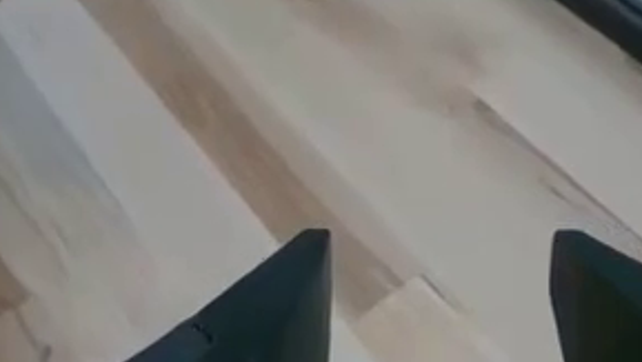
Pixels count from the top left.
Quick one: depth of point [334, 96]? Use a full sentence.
Point [334, 96] has a depth from the camera of 35.8 cm.
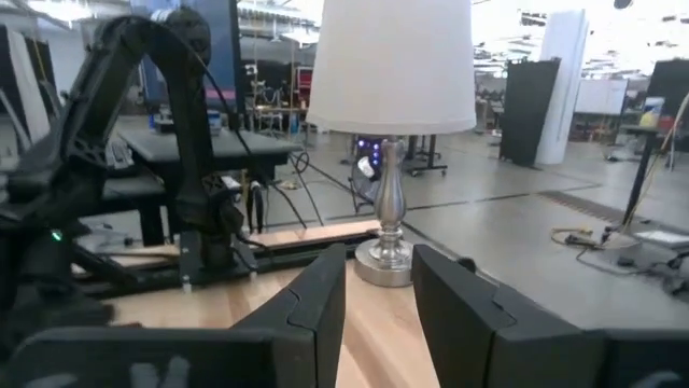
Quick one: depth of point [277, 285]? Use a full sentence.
Point [277, 285] has a depth from the camera of 59.0 cm.
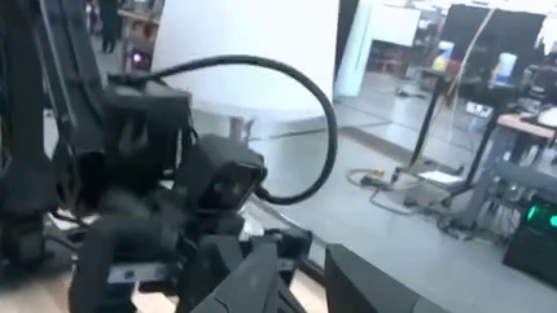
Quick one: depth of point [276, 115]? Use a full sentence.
Point [276, 115] has a depth from the camera of 51.6 cm.
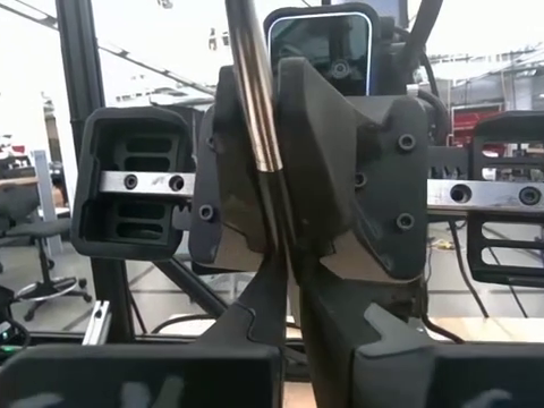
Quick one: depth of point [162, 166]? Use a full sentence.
Point [162, 166] has a depth from the camera of 16.0 cm.
